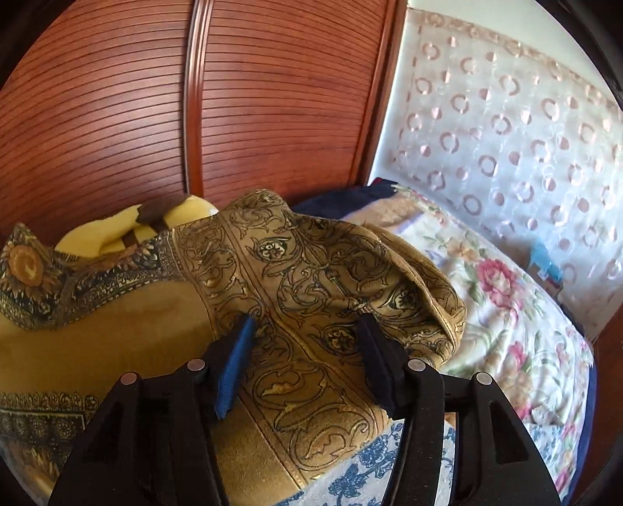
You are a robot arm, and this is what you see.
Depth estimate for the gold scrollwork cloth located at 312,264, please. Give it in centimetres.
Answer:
11.5
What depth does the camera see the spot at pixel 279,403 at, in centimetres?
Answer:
6.6
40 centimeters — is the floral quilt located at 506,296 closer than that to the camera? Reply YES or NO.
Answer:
NO.
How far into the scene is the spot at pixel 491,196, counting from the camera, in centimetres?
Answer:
120.1
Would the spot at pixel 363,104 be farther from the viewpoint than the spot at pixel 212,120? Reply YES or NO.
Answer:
YES.
